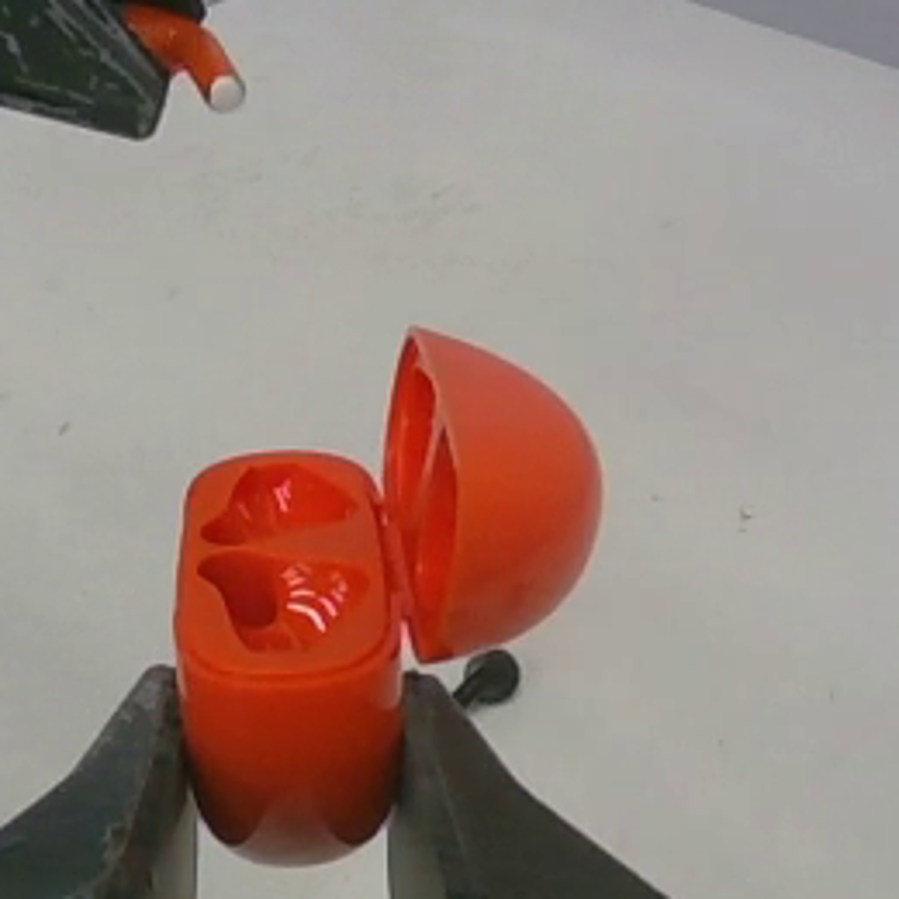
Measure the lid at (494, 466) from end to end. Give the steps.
Physical size: about 2.7 cm
Edges: (494, 354), (494, 644)
Size in pixels = 644 - 354 = 290 px
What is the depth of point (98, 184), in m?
0.62
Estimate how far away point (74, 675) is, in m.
0.40
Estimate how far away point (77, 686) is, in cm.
39.4
